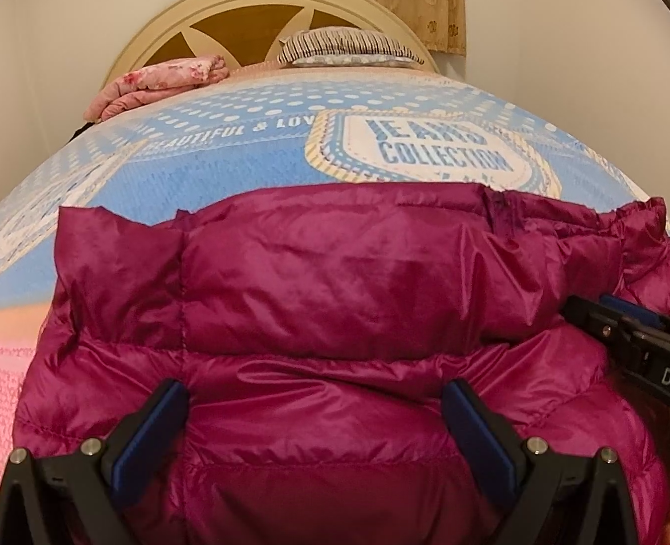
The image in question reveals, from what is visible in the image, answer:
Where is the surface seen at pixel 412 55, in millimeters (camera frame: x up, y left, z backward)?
(935, -351, -1036)

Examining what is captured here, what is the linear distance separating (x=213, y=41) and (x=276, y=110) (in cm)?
116.7

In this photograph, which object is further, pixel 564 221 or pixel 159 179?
pixel 159 179

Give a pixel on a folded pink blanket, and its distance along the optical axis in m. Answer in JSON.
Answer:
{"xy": [156, 84], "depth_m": 0.800}

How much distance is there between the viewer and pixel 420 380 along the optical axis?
0.347ft

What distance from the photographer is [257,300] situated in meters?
0.11

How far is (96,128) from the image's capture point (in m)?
0.70

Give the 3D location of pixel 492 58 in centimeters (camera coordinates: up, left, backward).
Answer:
(130.0, -97.4, -132.1)

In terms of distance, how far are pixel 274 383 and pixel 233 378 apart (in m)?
0.01

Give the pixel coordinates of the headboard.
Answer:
(231,19)

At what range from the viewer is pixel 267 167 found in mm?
298

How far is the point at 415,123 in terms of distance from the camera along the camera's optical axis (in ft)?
1.36

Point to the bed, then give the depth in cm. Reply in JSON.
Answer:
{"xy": [220, 163], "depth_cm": 31.1}

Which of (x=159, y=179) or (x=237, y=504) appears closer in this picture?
(x=237, y=504)

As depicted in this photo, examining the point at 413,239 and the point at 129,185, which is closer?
the point at 413,239

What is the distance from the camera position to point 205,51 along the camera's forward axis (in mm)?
1123

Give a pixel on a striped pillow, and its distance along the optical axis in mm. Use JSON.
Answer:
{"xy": [346, 46], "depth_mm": 1026}

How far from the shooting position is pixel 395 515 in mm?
72

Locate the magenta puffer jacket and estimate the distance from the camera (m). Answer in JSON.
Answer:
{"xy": [320, 302], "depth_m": 0.108}

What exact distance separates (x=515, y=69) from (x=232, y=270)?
216.1 cm

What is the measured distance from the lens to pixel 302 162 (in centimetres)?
30.5

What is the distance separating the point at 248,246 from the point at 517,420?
127 mm
